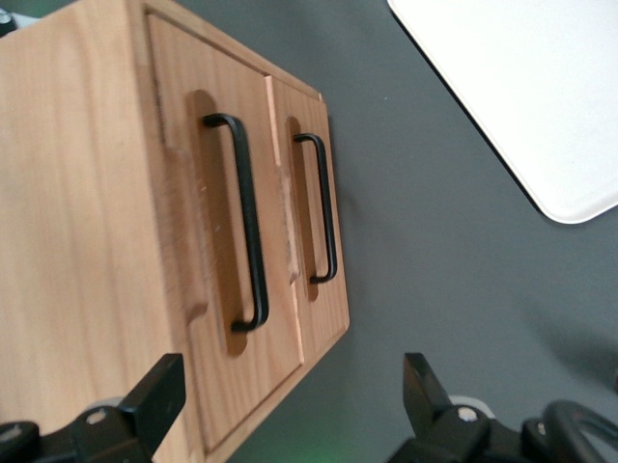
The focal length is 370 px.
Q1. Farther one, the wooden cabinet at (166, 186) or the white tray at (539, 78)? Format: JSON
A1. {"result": "white tray"}

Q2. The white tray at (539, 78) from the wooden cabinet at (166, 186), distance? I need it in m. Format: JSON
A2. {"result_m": 0.421}

